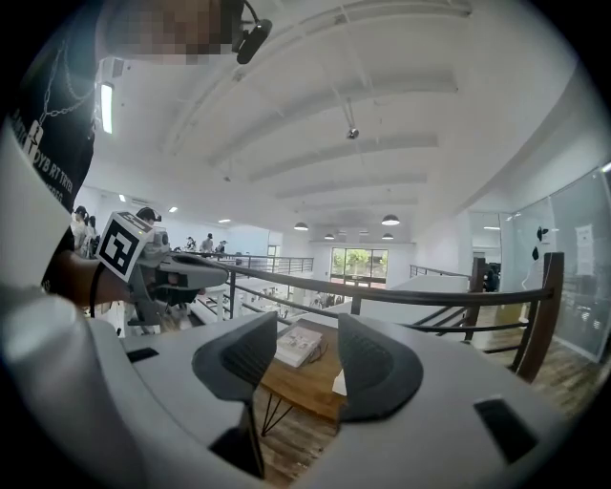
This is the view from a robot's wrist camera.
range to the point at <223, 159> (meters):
3.30
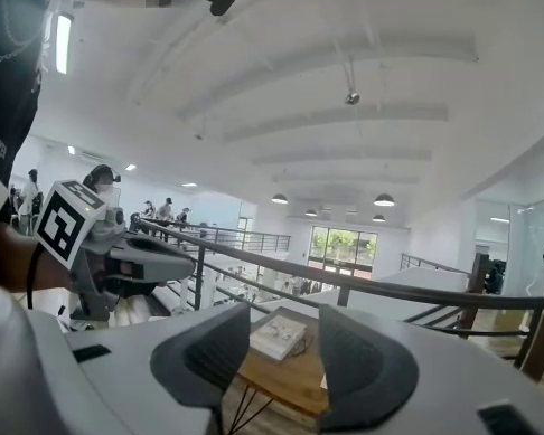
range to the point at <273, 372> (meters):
0.48
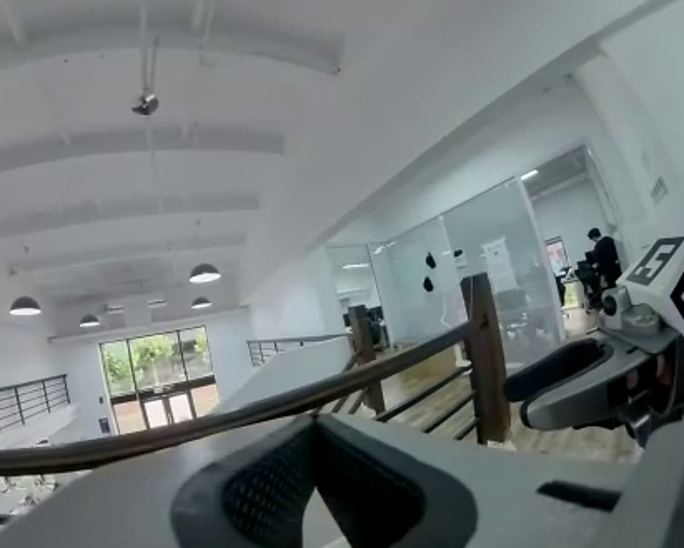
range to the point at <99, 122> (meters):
1.87
